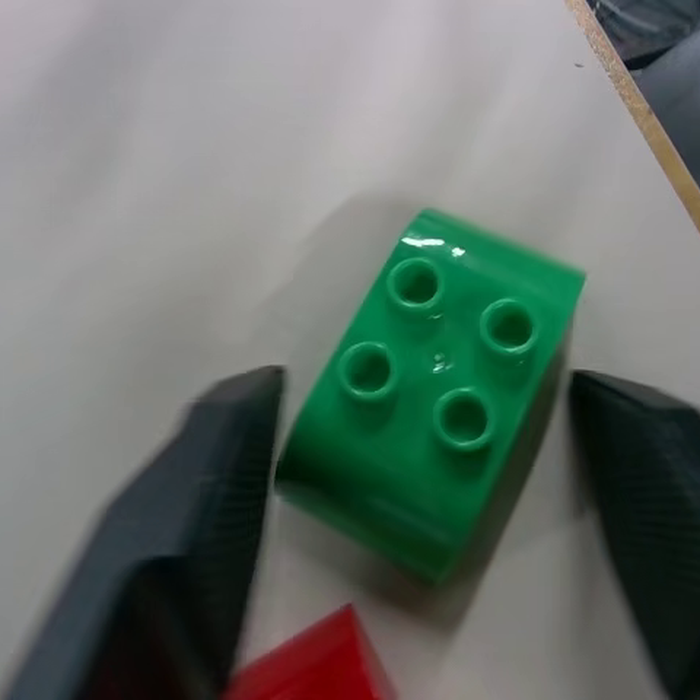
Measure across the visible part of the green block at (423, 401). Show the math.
Physical span ~ 5.4 cm
Edge pixels: (358, 540), (500, 239)
Apparent span = sqrt((500 - 358)**2 + (540 - 239)**2) = 333 px
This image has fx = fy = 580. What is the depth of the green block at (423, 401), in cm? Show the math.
Distance = focal length * physical span / apparent span = 580 * 5.4 / 333 = 9.4 cm
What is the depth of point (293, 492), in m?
0.09
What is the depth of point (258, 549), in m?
0.08
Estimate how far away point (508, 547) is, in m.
0.10
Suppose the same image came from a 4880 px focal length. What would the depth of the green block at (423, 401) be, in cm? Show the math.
Distance = focal length * physical span / apparent span = 4880 * 5.4 / 333 = 79.1 cm
